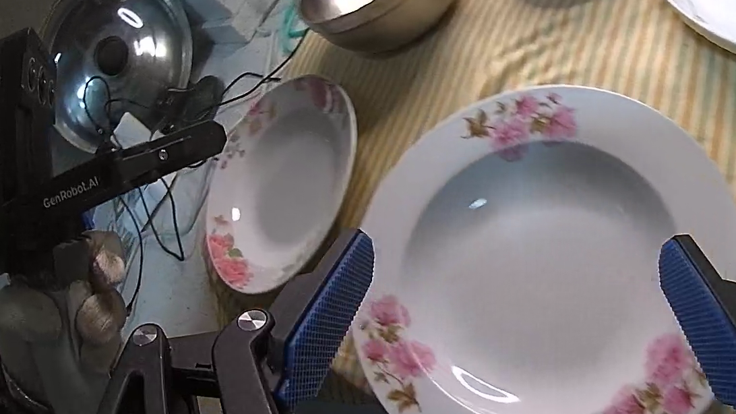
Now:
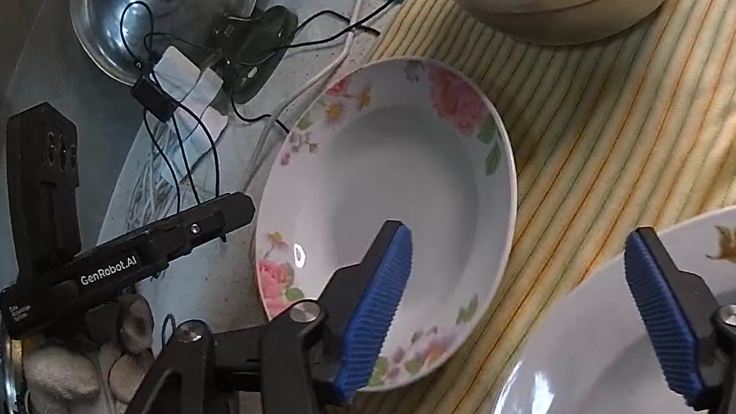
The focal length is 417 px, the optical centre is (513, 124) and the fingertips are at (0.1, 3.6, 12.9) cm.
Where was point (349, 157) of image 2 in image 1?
[267, 156]
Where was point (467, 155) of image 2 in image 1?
[333, 125]
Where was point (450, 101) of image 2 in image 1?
[322, 97]
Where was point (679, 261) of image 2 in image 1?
[444, 145]
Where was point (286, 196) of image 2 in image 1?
[226, 192]
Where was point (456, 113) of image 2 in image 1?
[326, 103]
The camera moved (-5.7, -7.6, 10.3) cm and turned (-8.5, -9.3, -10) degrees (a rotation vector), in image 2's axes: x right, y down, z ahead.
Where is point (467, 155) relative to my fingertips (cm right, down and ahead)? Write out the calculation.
Same point in image 1: (333, 125)
Lens distortion: small
Without the rotation = (333, 125) rotated by (8.5, 9.3, 10) degrees = (414, 40)
Parallax in y = 40 − 155 = -115 px
Pixels from centre = 40 − 124 = -84 px
Depth = (focal length × move down − pixels from centre × move ahead) / parallax = (417 × (-7.6) − (-84) × 10.3) / (-115) = (-3169.2 − (-865.2)) / (-115) = -2304 / (-115) = 20.0 cm
Right of the camera = (x − centre x) × depth / focal length = (467 − 513) × 20.0 / 417 = -2.2 cm
Down from the camera = (y − centre y) × depth / focal length = (155 − 124) × 20.0 / 417 = 1.5 cm
Offset = (right, down, depth) − fingertips = (-2.2, 1.5, 20.0) − (0.1, 3.6, 12.9) = (-2.3, -2.1, 7.1) cm
Between the fingers? no
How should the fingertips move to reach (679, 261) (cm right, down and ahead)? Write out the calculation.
Same point in image 1: (444, 145)
Lens distortion: too large to triangulate
Depth ≈ 13.4 cm
Right of the camera ≈ 5.9 cm
Down from the camera ≈ 4.9 cm
Offset = (right, down, depth) − fingertips = (5.9, 4.9, 13.4) − (0.1, 3.6, 12.9) = (5.8, 1.3, 0.5) cm
Between the fingers? no
